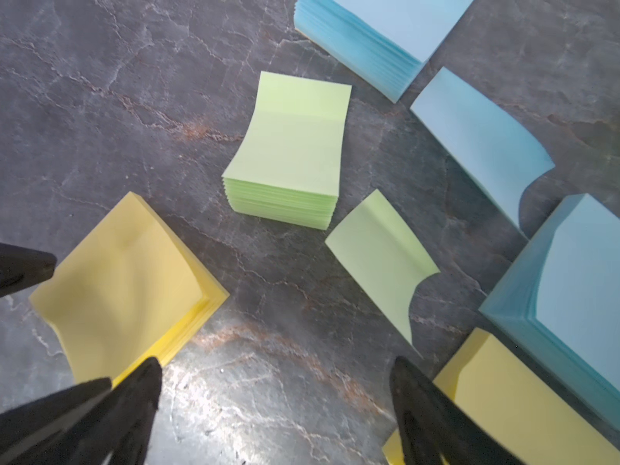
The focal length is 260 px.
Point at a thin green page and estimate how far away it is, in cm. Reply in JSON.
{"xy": [375, 246], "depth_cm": 14.3}
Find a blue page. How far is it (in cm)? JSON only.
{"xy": [504, 159], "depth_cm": 13.9}
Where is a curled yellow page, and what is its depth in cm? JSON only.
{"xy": [486, 380], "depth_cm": 12.2}
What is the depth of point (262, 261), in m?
0.146
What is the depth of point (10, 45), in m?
0.169
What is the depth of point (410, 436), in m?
0.083
